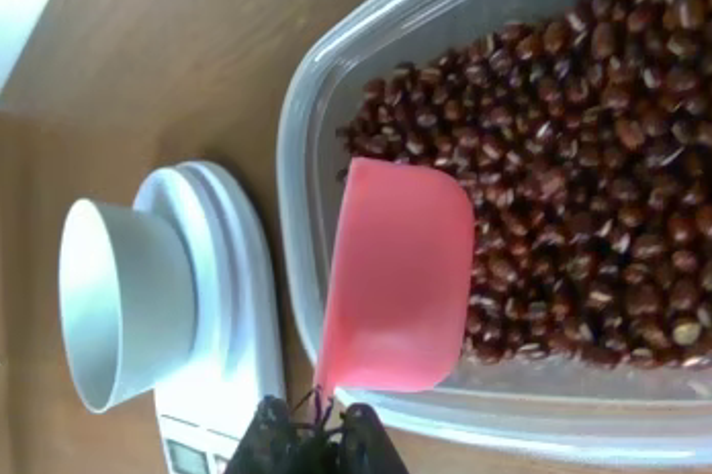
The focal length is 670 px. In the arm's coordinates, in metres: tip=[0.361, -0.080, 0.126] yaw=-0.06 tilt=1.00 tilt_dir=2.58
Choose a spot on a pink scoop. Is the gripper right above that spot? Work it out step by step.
Pink scoop: pixel (402, 264)
Spot straight below the gripper: (662, 344)
Gap right in the image ≈ -0.002 m
Gap up in the image ≈ 0.023 m
Image right, in the arm's axes = (cos(yaw), sin(yaw)) = (cos(-0.06), sin(-0.06)) = (0.998, -0.060)
Image up, in the arm's axes = (-sin(yaw), cos(yaw)) = (0.060, 0.998)
Move = gap right × image right + gap up × image up = -0.002 × (0.998, -0.060) + 0.023 × (0.060, 0.998) = (-0.001, 0.023) m
New position = tip + move = (0.361, -0.080) + (-0.001, 0.023) = (0.360, -0.057) m
Distance to move = √((-0.001)² + 0.023²) = 0.023 m
Lined up (within 0.02 m)? 0.023 ≥ 0.02, so no
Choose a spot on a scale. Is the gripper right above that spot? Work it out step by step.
Scale: pixel (209, 395)
Spot straight below the gripper: (662, 344)
Gap right in the image ≈ -0.272 m
Gap up in the image ≈ -0.086 m
Image right, in the arm's axes = (cos(yaw), sin(yaw)) = (cos(-0.06), sin(-0.06)) = (0.998, -0.060)
Image up, in the arm's axes = (-sin(yaw), cos(yaw)) = (0.060, 0.998)
Move = gap right × image right + gap up × image up = -0.272 × (0.998, -0.060) + (-0.086) × (0.060, 0.998) = (-0.277, -0.070) m
New position = tip + move = (0.361, -0.080) + (-0.277, -0.070) = (0.084, -0.150) m
Distance to move = √((-0.277)² + (-0.070)²) = 0.286 m
Lined up (within 0.02 m)? 0.286 ≥ 0.02, so no
